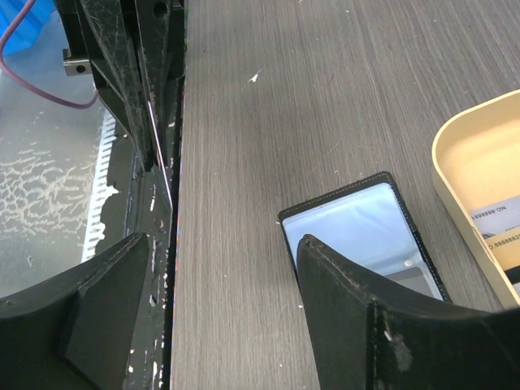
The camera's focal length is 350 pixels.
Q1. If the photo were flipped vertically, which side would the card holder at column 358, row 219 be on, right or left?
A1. Right.

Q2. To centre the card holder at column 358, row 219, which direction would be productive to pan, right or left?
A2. Right.

